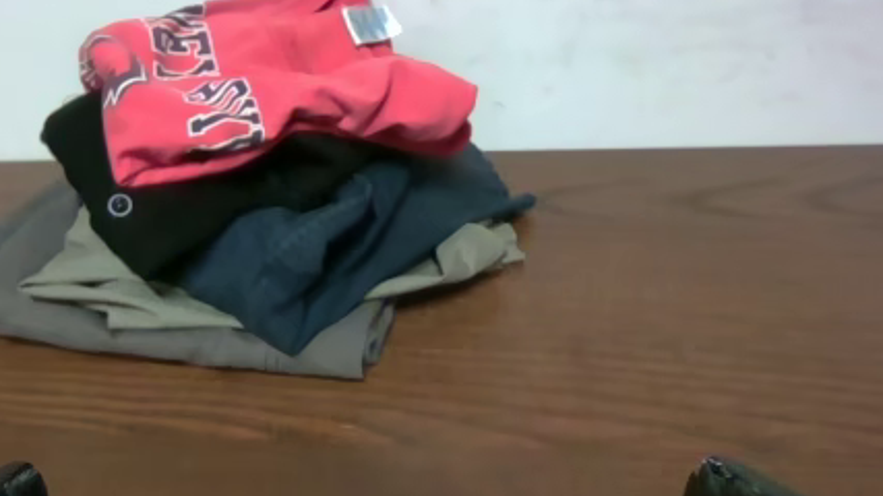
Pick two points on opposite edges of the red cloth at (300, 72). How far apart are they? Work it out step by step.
Actual span ≈ 17.7 cm
Endpoints: (101, 93), (418, 60)
Apparent span = √((418 - 101)² + (93 - 60)²) = 319 px
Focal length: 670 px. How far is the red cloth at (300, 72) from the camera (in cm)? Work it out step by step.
Distance from the camera = focal length × actual span / apparent span = 670 × 17.7 / 319 = 37.2 cm
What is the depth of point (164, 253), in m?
0.352
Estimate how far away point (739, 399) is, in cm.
32.9
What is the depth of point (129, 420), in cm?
34.2
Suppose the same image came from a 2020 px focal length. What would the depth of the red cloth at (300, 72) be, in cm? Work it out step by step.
Distance from the camera = focal length × actual span / apparent span = 2020 × 17.7 / 319 = 112.1 cm
